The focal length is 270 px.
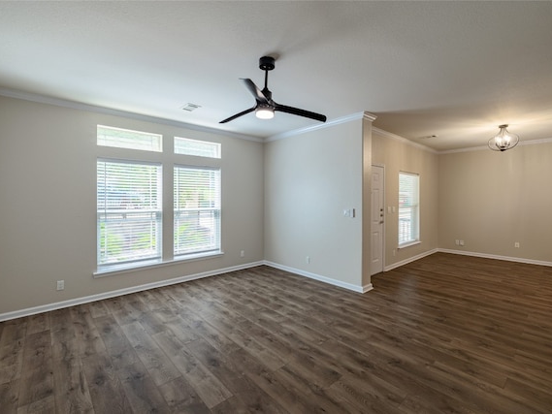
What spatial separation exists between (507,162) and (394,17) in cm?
635

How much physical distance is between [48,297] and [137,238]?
1.29m

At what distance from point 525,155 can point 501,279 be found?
10.4ft

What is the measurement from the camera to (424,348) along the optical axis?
264 cm

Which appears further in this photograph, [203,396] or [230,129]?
[230,129]

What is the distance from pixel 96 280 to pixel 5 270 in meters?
0.99

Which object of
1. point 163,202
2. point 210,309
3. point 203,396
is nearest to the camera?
point 203,396

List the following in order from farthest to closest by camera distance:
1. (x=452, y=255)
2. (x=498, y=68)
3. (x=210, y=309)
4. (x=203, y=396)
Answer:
(x=452, y=255) → (x=210, y=309) → (x=498, y=68) → (x=203, y=396)

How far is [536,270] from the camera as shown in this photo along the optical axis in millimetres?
5426

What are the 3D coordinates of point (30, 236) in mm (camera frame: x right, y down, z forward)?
(-3138, 371, 3413)

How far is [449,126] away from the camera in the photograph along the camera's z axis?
4827 millimetres

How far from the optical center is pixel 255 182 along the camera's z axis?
5847mm

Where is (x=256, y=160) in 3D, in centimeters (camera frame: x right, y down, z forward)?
(-43, -102, 586)

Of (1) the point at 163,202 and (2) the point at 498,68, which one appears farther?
(1) the point at 163,202

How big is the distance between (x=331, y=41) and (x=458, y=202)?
21.6ft

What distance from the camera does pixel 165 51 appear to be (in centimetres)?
241

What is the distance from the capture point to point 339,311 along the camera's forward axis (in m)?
3.52

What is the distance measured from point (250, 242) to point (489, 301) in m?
4.14

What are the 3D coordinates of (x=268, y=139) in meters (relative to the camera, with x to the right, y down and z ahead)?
(-0.17, -1.49, 5.85)

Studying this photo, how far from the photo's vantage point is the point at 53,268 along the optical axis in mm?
3564

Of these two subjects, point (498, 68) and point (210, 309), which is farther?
point (210, 309)

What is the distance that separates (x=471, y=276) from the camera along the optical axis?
5052 millimetres

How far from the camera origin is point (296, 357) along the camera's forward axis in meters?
2.50
